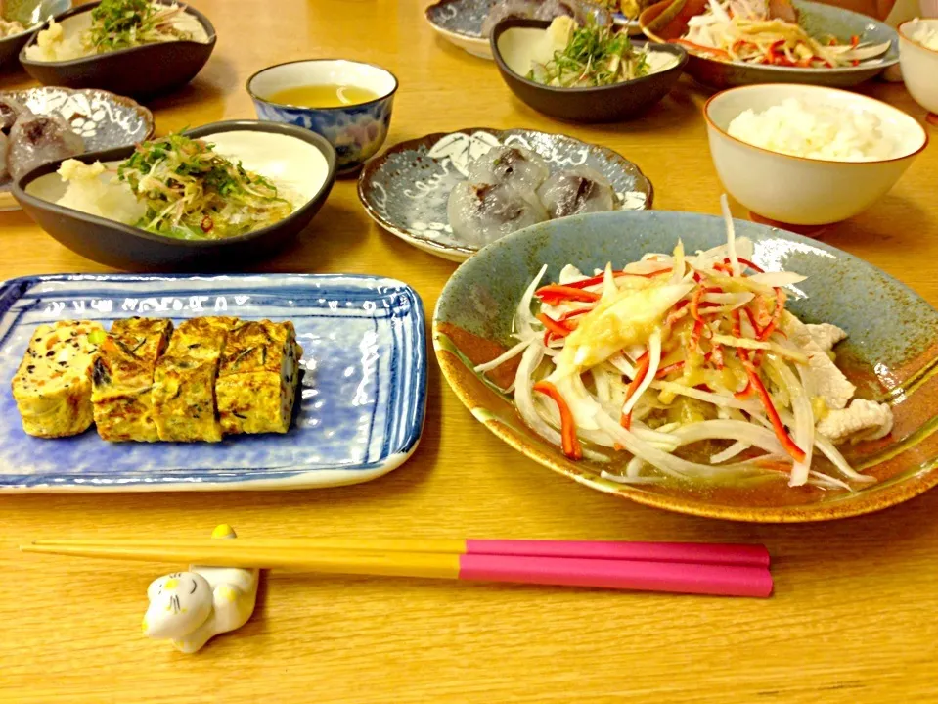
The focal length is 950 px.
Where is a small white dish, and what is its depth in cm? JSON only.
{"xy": [801, 173], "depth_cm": 42.9}
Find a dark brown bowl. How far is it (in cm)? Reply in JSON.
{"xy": [171, 249], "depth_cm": 41.1}
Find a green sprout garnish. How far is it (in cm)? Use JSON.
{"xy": [200, 191], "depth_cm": 44.6}
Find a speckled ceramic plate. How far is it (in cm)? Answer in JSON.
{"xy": [446, 163], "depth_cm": 51.2}
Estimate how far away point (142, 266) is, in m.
0.424
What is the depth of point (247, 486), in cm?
33.4
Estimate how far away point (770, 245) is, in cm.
40.4
